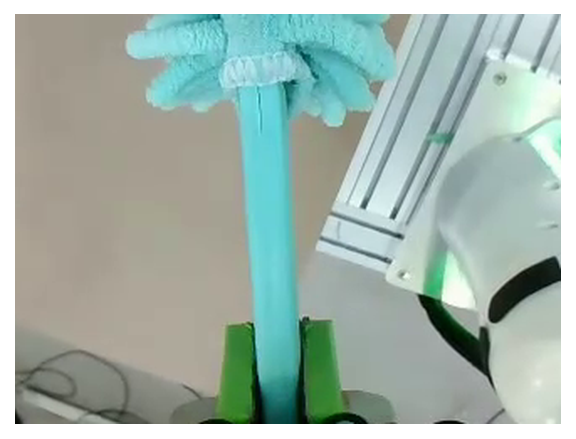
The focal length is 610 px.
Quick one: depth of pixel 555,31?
466 mm
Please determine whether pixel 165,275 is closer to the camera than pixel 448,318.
Yes
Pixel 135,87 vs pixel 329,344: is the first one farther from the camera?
Yes
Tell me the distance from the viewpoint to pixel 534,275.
366 mm
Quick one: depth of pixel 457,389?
1566 mm
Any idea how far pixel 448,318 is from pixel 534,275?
207 mm
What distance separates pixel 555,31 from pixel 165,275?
376 mm
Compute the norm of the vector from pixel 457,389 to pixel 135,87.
1420 mm
